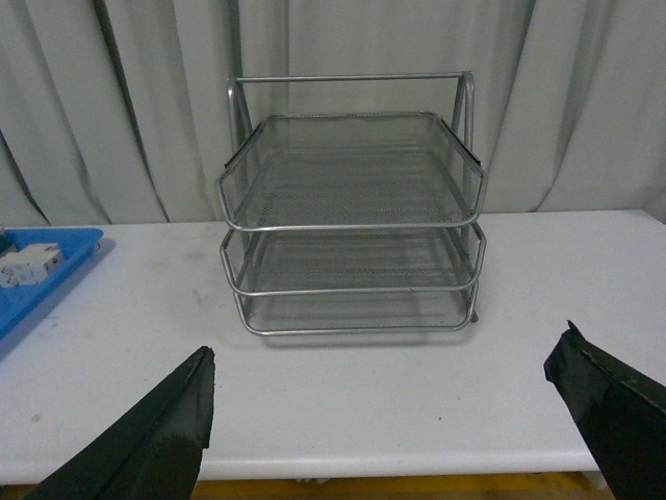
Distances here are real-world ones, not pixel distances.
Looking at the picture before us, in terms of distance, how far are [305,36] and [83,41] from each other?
1.038ft

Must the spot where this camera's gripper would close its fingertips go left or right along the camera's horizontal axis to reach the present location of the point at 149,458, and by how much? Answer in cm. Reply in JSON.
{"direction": "left", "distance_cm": 3.9}

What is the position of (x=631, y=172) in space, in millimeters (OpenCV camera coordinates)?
(503, -140, 694)

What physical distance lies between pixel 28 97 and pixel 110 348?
16.99 inches

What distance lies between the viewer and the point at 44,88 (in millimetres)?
620

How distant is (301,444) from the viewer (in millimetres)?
374

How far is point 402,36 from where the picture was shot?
1.986 feet

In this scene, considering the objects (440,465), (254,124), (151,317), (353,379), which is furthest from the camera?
(254,124)

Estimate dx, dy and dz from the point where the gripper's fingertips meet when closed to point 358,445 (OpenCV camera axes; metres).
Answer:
(0.015, 0.149, 0.271)

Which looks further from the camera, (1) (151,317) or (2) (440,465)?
(1) (151,317)

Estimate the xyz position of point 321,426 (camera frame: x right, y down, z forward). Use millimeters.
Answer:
(-12, 162, 390)

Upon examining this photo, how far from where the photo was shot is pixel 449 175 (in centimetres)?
55.5

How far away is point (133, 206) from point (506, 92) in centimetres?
66.2

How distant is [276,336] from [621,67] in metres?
0.617

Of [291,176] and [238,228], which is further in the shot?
[291,176]

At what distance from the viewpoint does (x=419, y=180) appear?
722 millimetres

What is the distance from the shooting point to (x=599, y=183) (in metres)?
0.706

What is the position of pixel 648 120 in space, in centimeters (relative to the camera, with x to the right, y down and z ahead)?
(49.0, -20.9, 63.8)

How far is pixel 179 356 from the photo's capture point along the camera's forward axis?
0.476 metres

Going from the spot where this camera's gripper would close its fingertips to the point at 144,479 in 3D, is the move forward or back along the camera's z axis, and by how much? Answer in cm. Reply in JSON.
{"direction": "back", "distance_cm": 3.2}

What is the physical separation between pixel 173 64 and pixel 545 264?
63.5 centimetres

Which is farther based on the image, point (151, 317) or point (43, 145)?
point (43, 145)

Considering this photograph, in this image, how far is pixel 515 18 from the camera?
0.594 meters

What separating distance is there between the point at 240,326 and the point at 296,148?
327 mm

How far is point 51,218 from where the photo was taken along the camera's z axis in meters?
0.757

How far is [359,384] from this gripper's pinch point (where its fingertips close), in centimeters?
35.2

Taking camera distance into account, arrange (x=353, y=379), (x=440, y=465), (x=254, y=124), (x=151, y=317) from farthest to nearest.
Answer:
(x=254, y=124)
(x=151, y=317)
(x=353, y=379)
(x=440, y=465)
